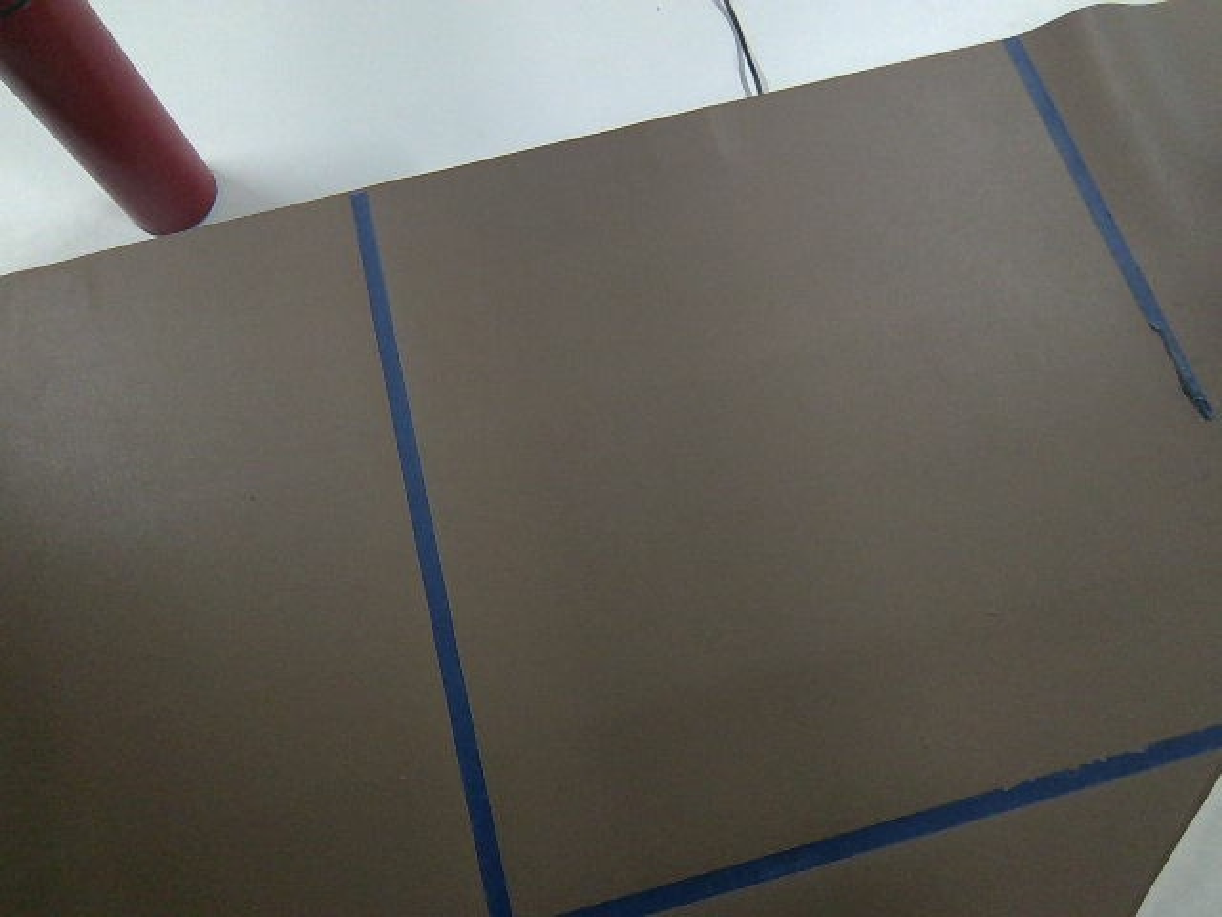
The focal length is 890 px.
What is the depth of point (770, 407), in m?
0.463
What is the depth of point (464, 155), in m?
0.639
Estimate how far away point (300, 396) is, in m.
0.473
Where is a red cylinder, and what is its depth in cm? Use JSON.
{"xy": [96, 96], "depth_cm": 50.0}
